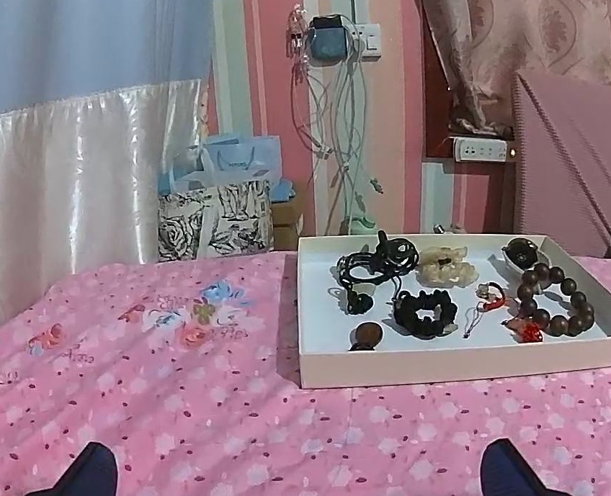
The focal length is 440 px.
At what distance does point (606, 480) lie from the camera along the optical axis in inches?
8.39

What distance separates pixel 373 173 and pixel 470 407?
0.909 meters

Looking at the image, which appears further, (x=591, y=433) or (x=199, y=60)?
(x=199, y=60)

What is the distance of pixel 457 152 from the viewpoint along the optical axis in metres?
1.074

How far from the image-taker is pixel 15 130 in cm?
40.3

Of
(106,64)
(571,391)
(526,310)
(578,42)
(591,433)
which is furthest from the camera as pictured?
(578,42)

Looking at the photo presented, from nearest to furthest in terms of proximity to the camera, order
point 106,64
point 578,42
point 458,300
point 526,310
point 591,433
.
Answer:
point 591,433 → point 526,310 → point 458,300 → point 106,64 → point 578,42

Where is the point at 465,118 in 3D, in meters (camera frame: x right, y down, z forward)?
(0.416, -0.352, 1.090)

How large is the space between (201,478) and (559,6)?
1.286 m

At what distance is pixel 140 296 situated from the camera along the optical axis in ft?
1.542

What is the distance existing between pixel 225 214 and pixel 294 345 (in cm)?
43.9

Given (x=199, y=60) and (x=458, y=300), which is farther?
(x=199, y=60)

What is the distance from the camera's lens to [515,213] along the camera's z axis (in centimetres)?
104.8

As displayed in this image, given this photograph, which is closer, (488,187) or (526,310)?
(526,310)

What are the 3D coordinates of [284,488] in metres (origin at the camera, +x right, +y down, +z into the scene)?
(-0.012, 0.142, 0.238)

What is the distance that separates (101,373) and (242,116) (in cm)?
90.3

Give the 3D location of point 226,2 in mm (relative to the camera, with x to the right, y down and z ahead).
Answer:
(-192, -637, 1006)

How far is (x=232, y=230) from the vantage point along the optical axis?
30.63 inches

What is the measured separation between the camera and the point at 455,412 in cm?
29.2

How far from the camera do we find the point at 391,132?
1108 mm

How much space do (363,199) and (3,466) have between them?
104.7 cm

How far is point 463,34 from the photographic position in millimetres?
942

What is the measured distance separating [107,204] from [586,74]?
1203mm
